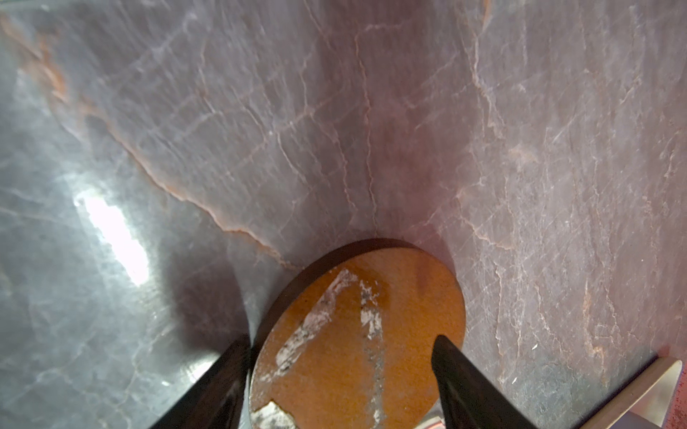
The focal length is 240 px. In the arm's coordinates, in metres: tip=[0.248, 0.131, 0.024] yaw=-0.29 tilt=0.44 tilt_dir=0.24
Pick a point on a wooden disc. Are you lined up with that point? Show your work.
Wooden disc: pixel (342, 371)
Going straight down, the gripper lands at: (334, 344)
Error right in the image ≈ 0.003 m
Error up in the image ≈ -0.015 m
Image right, in the arm's axes = (cos(yaw), sin(yaw)) = (cos(-0.29), sin(-0.29)) = (0.958, -0.286)
Image up, in the arm's axes = (-sin(yaw), cos(yaw)) = (0.286, 0.958)
Move = error right × image right + error up × image up = 0.003 × (0.958, -0.286) + (-0.015) × (0.286, 0.958) = (-0.001, -0.015) m
Goal = tip + move = (0.248, 0.131) + (-0.001, -0.015) = (0.247, 0.116) m
Distance to move = √((-0.001)² + (-0.015)²) = 0.015 m
Lined up (within 0.02 m)? 0.015 < 0.02, so yes
